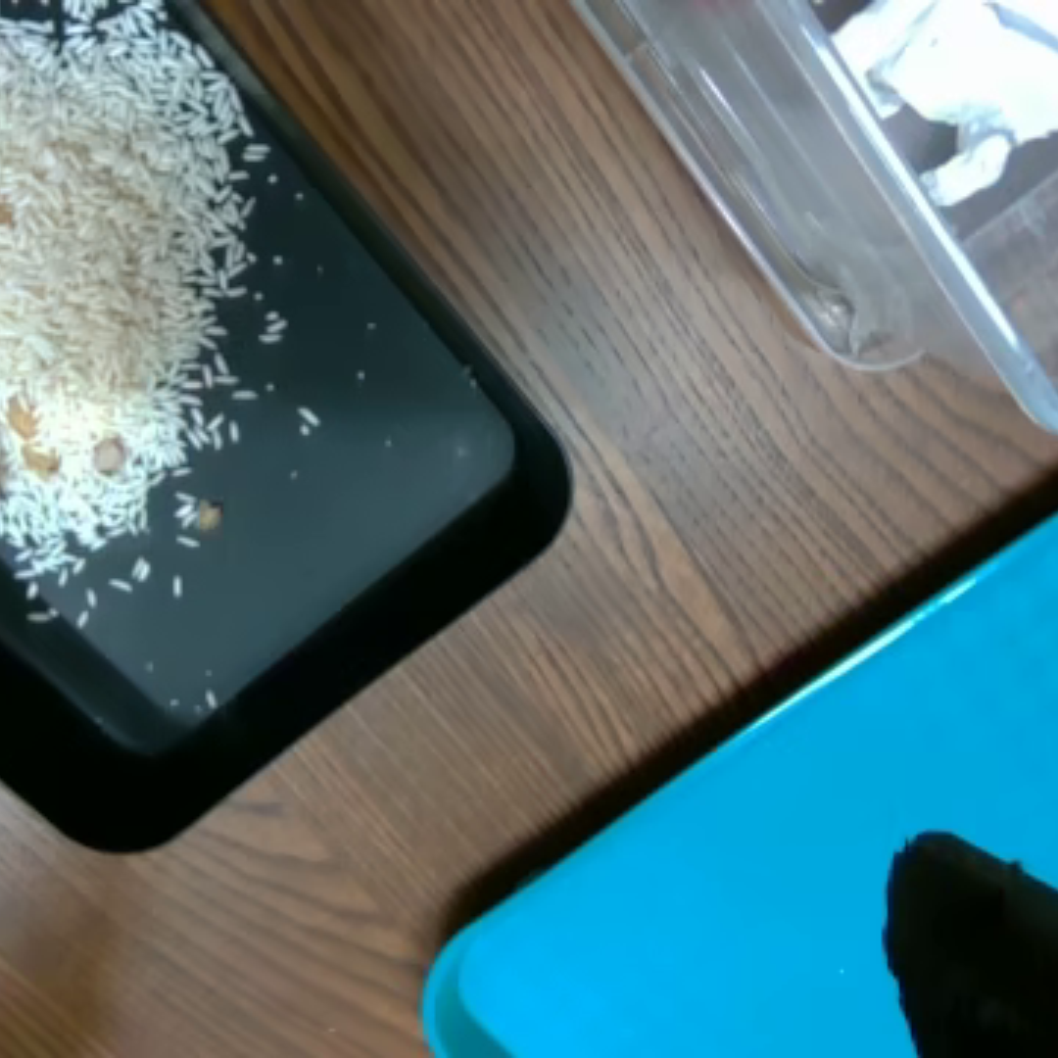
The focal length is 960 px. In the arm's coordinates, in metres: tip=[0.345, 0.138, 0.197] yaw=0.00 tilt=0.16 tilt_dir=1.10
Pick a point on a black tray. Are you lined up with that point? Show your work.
Black tray: at (392, 512)
Going straight down, the gripper lands at: (390, 436)
Offset right in the picture ≈ 0.000 m
Offset up in the picture ≈ -0.024 m
Picture right, in the arm's axes = (cos(yaw), sin(yaw)) = (cos(0.00), sin(0.00)) = (1.000, 0.000)
Picture up, in the arm's axes = (-sin(yaw), cos(yaw)) = (0.000, 1.000)
Move = offset right × picture right + offset up × picture up = 0.000 × (1.000, 0.000) + (-0.024) × (0.000, 1.000) = (0.000, -0.024) m
Target = tip + move = (0.345, 0.138) + (0.000, -0.024) = (0.345, 0.114) m
Distance to move = √(0.000² + (-0.024)²) = 0.024 m
Lined up (within 0.02 m)? 0.024 ≥ 0.02, so no
